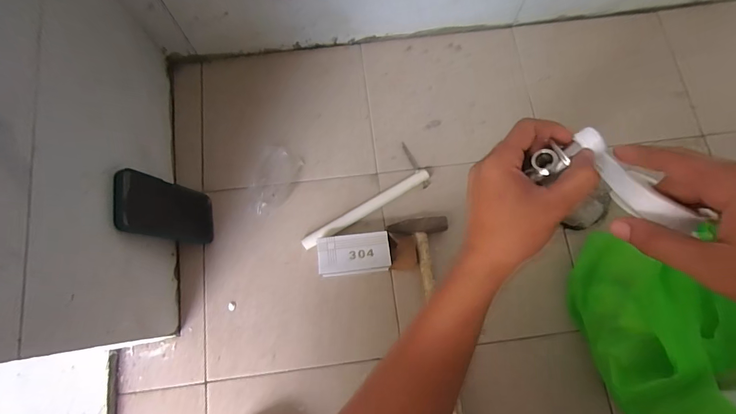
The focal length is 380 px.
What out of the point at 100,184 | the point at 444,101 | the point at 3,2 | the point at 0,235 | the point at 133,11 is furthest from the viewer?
the point at 444,101

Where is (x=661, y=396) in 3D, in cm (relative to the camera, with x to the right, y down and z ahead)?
(31.9, 20.6, 41.3)

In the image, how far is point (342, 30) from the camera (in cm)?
68.6

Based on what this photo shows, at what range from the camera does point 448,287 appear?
31.1cm

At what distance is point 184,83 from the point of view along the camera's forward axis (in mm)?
674

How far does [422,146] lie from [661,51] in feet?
1.689

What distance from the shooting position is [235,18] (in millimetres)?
607

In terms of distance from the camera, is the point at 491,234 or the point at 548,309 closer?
the point at 491,234

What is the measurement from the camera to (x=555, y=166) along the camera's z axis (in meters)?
0.318

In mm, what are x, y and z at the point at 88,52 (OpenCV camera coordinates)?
(-333, -184, 452)

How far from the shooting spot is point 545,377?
586 millimetres

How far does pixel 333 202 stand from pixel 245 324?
238 millimetres

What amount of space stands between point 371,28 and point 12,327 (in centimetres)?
64.6

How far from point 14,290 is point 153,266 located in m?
0.221

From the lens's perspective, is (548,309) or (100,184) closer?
(100,184)

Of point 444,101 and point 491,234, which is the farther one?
point 444,101

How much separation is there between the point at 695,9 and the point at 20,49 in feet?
3.546

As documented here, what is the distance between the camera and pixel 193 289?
603mm

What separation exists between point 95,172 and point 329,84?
400 mm

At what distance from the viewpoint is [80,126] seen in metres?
0.426

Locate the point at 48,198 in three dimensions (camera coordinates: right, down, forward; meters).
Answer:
(-0.310, -0.009, 0.368)

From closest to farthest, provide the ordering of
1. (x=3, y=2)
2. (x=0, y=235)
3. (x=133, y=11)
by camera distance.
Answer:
(x=0, y=235), (x=3, y=2), (x=133, y=11)

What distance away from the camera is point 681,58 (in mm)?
729
